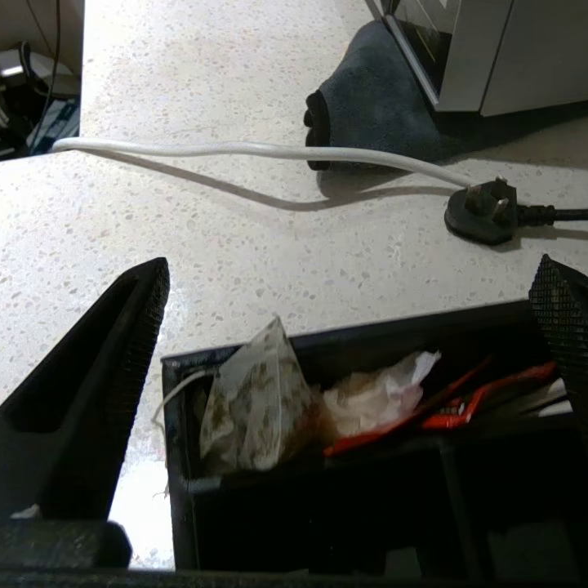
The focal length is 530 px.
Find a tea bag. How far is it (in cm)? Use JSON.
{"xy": [263, 403], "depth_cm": 15.1}
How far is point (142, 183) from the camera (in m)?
0.334
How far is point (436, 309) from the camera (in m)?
0.285
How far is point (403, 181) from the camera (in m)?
0.329
